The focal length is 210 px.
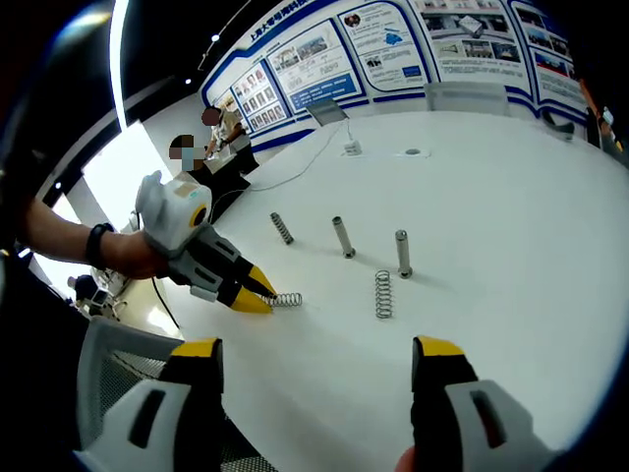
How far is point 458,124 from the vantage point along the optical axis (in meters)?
0.50

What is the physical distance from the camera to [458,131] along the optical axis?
1.495ft

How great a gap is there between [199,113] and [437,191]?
5168 millimetres

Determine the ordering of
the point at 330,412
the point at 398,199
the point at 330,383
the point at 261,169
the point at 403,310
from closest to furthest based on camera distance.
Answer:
the point at 330,412, the point at 330,383, the point at 403,310, the point at 398,199, the point at 261,169

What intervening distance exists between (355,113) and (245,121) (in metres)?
2.25

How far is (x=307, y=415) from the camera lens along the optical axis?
0.14m

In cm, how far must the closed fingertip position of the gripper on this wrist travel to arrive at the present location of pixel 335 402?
7.6

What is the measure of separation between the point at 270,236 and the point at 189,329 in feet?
0.73

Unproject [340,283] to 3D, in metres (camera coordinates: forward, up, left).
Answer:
(0.236, -0.047, -0.025)

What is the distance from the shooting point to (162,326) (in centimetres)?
150.2

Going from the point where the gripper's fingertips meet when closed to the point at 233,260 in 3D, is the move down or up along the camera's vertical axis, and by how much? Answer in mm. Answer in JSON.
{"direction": "up", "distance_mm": 42}

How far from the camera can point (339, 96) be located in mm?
1977

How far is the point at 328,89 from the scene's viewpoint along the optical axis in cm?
196.5

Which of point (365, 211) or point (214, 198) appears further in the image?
point (214, 198)

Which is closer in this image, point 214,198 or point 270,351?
point 270,351

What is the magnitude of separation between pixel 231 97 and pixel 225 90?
224 millimetres

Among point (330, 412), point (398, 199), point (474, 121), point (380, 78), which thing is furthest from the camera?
point (380, 78)

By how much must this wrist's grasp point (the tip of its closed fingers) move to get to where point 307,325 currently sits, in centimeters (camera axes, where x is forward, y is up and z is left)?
(8.4, -2.7, 1.7)

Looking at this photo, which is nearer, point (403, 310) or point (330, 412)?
point (330, 412)

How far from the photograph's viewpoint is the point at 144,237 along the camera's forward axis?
160 mm

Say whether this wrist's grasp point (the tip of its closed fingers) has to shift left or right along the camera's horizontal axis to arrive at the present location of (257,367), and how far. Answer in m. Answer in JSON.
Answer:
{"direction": "left", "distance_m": 0.071}

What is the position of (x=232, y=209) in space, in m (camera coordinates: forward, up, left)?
(0.581, 0.102, 0.261)

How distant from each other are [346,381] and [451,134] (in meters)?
0.65

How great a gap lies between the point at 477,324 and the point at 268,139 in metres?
3.75

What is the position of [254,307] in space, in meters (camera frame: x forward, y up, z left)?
(0.216, -0.071, 0.072)

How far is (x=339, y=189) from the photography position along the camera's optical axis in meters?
0.41

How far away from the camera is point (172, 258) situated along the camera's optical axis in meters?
0.17
